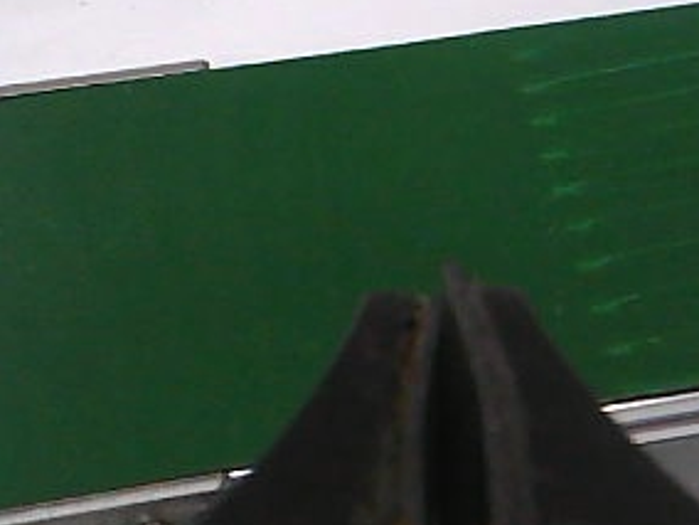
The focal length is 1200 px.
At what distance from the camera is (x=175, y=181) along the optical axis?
38.6 cm

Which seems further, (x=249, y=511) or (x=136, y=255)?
(x=136, y=255)

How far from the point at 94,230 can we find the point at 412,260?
98mm

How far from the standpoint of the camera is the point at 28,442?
1.098 ft

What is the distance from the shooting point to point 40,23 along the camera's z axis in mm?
541

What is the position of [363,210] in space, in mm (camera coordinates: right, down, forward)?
(4, -16, 373)

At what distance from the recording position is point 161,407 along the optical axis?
33.8 centimetres

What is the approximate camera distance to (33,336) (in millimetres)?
355

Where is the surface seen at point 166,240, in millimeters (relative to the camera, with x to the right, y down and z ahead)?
(-55, -7, 372)

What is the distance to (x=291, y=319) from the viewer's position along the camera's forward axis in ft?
1.152

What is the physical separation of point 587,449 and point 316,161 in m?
0.304

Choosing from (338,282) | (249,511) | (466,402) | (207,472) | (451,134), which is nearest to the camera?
(249,511)

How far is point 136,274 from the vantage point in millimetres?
365

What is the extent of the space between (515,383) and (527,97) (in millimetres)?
307

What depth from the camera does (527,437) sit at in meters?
0.088

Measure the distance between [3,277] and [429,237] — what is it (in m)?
0.126

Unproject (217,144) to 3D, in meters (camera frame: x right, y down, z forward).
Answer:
(-0.043, -0.038, 0.393)

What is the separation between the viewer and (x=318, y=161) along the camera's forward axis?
1.266 feet

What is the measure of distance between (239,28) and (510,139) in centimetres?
18.8

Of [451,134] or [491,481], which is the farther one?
[451,134]

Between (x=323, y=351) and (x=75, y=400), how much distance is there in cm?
6.8

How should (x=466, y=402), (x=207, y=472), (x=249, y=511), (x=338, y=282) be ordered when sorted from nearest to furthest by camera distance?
(x=249, y=511) → (x=466, y=402) → (x=207, y=472) → (x=338, y=282)

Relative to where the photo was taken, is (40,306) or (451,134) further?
(451,134)
